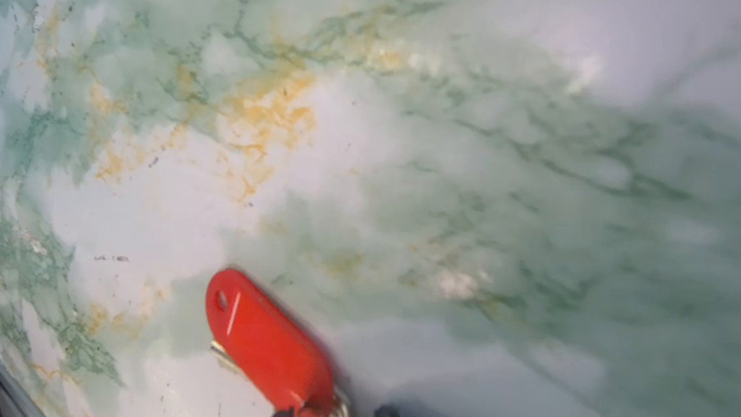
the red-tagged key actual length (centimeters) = 4.7
